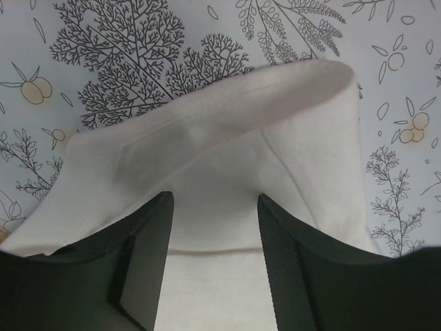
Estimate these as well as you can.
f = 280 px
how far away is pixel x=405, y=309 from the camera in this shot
~4.0 centimeters
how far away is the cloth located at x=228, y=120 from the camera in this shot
~13.5 centimeters
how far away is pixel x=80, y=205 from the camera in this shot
~15.2 centimeters
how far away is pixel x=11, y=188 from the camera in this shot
~15.1 centimeters
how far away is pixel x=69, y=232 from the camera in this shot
~16.0 centimeters
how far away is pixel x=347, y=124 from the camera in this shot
~12.2 centimeters
